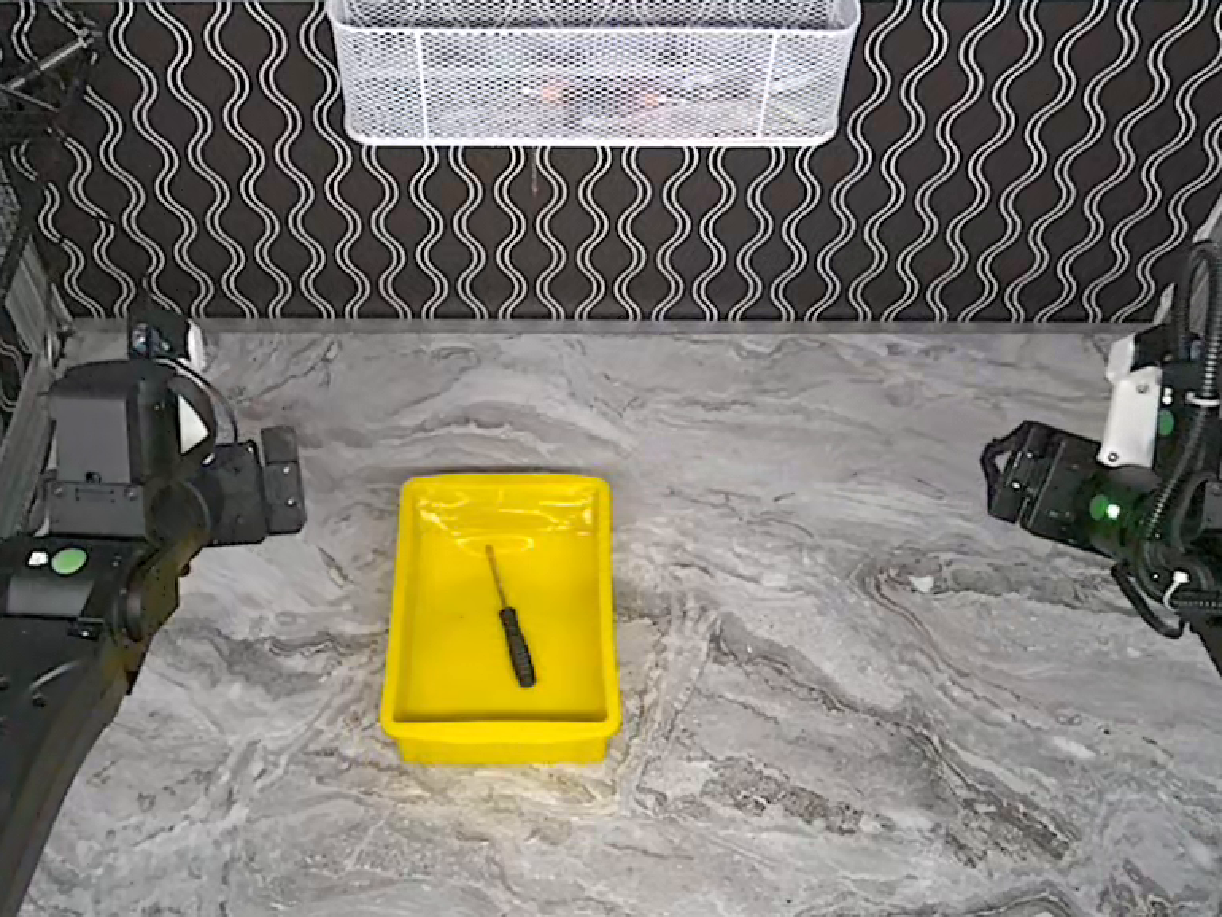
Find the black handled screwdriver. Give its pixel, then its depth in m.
(523, 671), 0.965 m
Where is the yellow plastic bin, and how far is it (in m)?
(452, 693), 0.959 m
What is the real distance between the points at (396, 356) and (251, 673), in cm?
36.6
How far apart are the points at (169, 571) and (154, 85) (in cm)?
62.5
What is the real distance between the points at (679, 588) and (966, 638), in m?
0.246
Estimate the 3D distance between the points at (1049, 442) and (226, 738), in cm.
65.1
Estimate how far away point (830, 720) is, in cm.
96.3
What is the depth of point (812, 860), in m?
0.888
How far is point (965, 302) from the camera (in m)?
1.255
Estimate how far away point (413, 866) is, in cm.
88.6
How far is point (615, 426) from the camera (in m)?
1.149
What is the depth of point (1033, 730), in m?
0.953
